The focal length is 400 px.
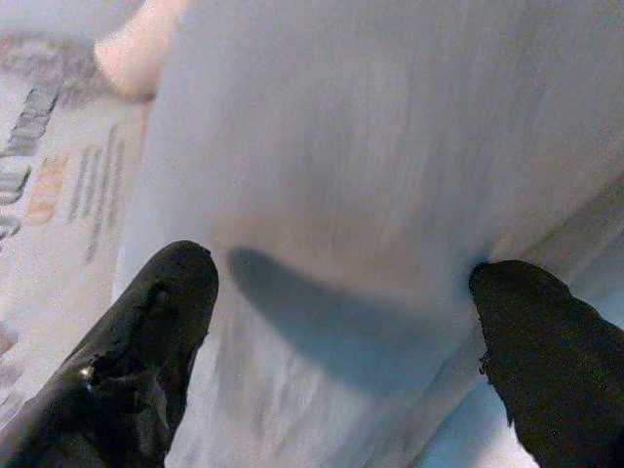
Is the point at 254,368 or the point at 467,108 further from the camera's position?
the point at 254,368

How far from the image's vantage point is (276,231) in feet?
0.347

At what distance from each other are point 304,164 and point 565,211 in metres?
0.062

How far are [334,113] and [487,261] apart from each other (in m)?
0.050

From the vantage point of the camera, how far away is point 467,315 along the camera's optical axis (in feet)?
0.332

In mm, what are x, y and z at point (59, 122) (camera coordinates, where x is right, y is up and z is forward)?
(-535, 235, 823)

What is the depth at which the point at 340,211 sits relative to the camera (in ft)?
0.312

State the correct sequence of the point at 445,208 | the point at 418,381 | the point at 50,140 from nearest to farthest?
the point at 445,208 < the point at 418,381 < the point at 50,140

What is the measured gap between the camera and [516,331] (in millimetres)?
82

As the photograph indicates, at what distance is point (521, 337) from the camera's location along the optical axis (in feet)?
0.264

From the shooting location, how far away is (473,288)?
0.089 meters

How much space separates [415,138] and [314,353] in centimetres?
6.7

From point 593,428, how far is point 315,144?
0.074 m

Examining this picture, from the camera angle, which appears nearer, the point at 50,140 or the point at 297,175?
the point at 297,175

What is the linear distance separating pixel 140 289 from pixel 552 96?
0.088m

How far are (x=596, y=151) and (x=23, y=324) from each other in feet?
2.187

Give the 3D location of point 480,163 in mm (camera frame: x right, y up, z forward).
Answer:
(36, 15, 83)

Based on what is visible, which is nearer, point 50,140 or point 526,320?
point 526,320

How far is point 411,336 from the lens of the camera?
4.25 inches

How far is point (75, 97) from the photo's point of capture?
2.813ft

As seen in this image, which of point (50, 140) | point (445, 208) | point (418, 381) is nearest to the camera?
point (445, 208)

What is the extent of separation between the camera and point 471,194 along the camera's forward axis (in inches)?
3.41

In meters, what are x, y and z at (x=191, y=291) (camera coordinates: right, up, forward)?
(-0.025, -0.012, 0.082)
